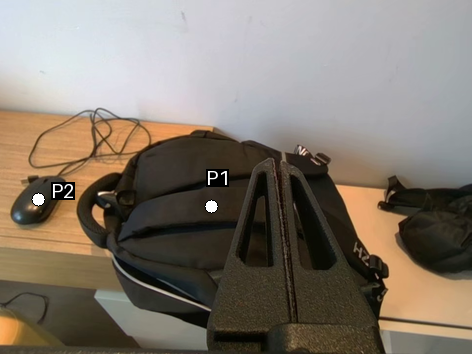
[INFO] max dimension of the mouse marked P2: 0.11 meters
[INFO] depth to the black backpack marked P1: 0.46 meters
